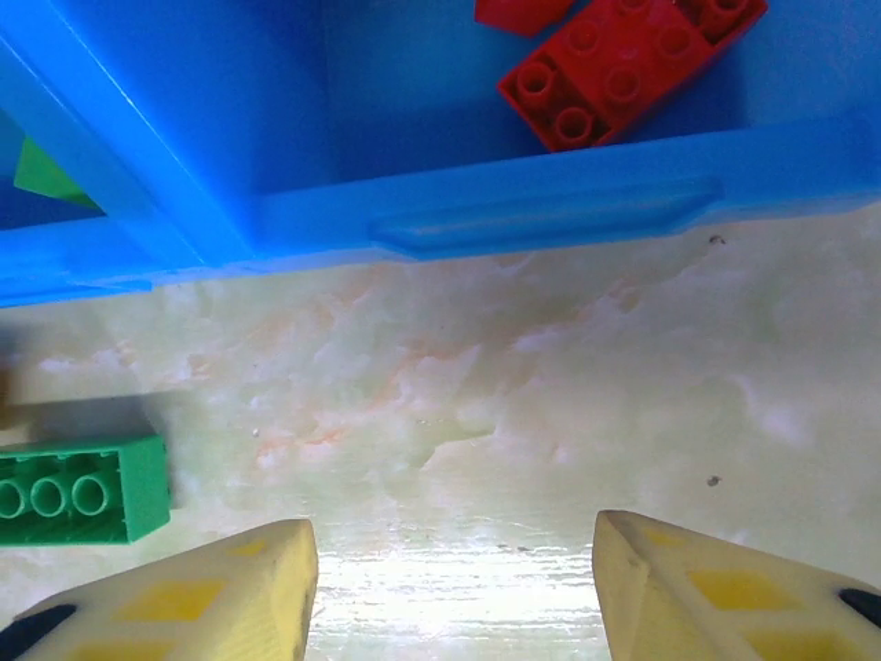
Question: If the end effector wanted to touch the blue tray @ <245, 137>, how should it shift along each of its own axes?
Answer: Travel 47 mm left, 61 mm up and 60 mm forward.

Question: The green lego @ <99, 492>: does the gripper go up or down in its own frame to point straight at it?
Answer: To aim directly at the green lego @ <99, 492>, the end effector must shift, in its own frame, down.

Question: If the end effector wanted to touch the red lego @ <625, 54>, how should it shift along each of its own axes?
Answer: Travel 46 mm right, 80 mm up and 89 mm forward.

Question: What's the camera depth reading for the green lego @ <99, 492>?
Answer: The camera is 177 mm from the green lego @ <99, 492>.

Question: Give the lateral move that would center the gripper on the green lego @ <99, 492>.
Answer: Something like 117 mm left.

